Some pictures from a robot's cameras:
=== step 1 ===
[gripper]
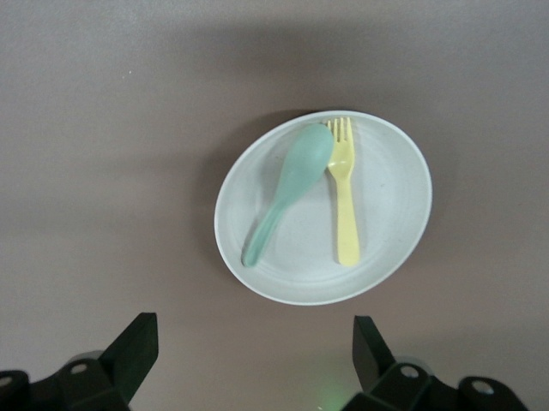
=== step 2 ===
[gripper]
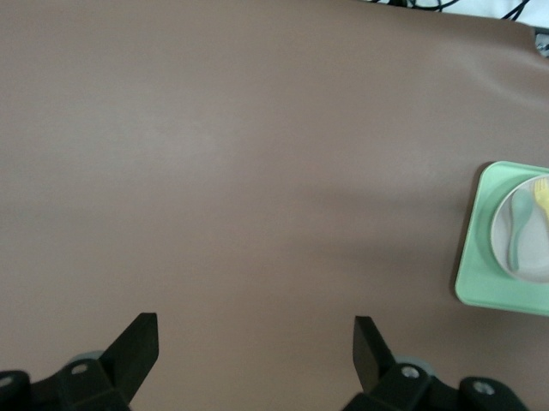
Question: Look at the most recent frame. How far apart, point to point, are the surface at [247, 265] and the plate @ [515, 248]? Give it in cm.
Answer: roughly 48.0 centimeters

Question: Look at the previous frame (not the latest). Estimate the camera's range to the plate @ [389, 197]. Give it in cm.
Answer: roughly 33.0 centimeters

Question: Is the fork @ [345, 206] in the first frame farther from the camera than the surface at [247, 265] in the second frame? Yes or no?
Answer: no

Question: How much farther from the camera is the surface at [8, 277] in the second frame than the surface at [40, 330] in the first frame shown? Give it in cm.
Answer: 23.8 centimeters

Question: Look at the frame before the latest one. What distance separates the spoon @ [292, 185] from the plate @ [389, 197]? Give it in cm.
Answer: roughly 10.9 centimeters

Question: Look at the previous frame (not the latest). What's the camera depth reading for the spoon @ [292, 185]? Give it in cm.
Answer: roughly 28.6 centimeters

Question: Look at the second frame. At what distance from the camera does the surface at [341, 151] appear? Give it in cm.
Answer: roughly 58.1 centimeters

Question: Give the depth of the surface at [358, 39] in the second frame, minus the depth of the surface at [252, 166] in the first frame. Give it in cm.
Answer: 26.6 centimeters

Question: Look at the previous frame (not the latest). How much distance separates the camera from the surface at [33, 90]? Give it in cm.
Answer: roughly 24.5 centimeters

